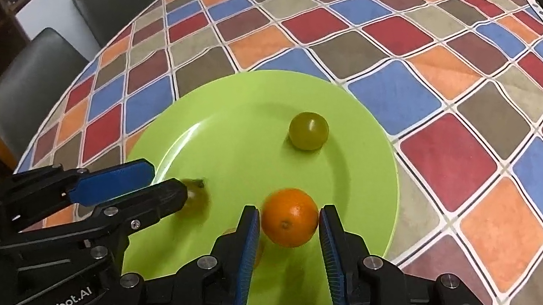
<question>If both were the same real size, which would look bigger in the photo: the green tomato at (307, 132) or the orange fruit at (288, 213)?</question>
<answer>the orange fruit</answer>
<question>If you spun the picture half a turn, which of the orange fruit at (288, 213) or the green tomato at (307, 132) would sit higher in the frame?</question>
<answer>the orange fruit</answer>
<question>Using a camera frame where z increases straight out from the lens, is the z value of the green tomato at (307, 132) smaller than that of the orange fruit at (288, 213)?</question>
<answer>no</answer>
